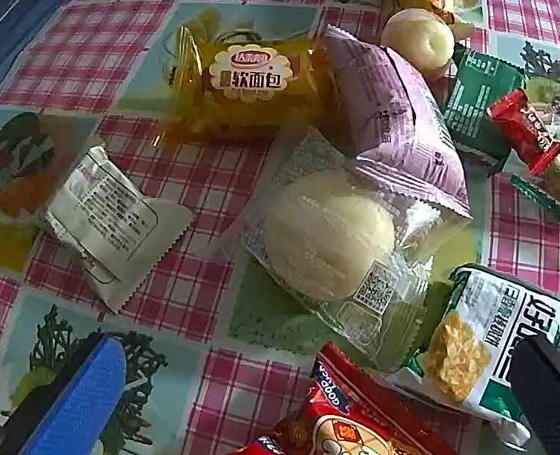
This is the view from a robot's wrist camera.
1. What's the depth to the spot at (67, 319)?
21.9 cm
2. Which is nearer to us in this shot, the spot at (75, 432) or the spot at (429, 377)?
The spot at (75, 432)
3. From the camera, how far is the spot at (149, 290)?
22.2 cm
